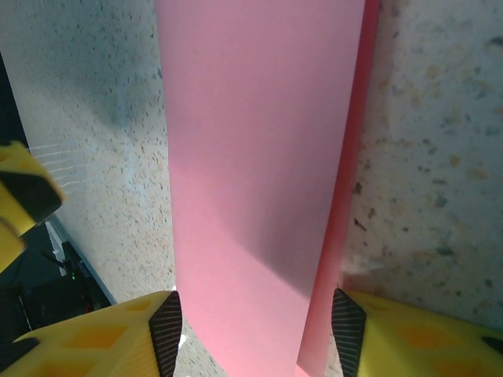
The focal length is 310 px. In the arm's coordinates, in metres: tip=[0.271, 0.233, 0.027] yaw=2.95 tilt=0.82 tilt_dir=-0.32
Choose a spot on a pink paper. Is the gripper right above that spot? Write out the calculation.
Pink paper: at (259, 71)
Where the gripper would land: (296, 279)
Gap right in the image ~ -0.018 m
Gap up in the image ~ 0.067 m
Image right, in the arm's axes = (cos(yaw), sin(yaw)) = (cos(2.95), sin(2.95)) = (-0.982, 0.190)
Image up, in the arm's axes = (-sin(yaw), cos(yaw)) = (-0.190, -0.982)
Move = gap right * image right + gap up * image up = -0.018 * (-0.982, 0.190) + 0.067 * (-0.190, -0.982) = (0.005, -0.069) m
Target = tip + move = (0.271, 0.233) + (0.005, -0.069) = (0.276, 0.164) m
Length of the move = sqrt(0.005**2 + (-0.069)**2) = 0.069 m
Lined up (within 0.02 m)? 0.069 >= 0.02, so no
